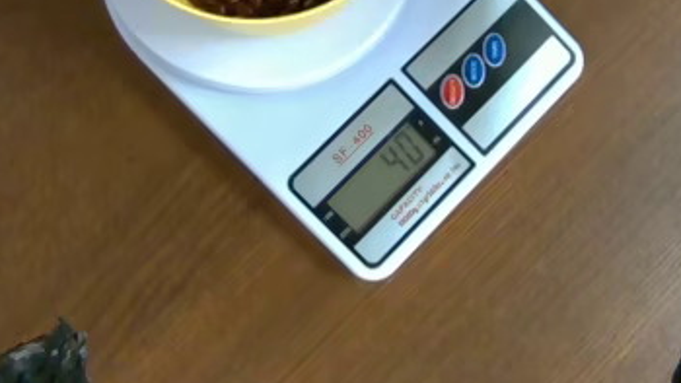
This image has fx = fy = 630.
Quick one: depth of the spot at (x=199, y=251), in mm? Close to 300 mm.
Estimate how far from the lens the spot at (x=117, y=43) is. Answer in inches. The depth is 12.3 in.
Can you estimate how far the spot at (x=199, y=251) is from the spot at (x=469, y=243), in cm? Best guess: 12.6 cm.
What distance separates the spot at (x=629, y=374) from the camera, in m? 0.292 m.
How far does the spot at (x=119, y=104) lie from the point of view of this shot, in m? I'd say 0.309 m.
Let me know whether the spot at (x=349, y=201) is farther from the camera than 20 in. No
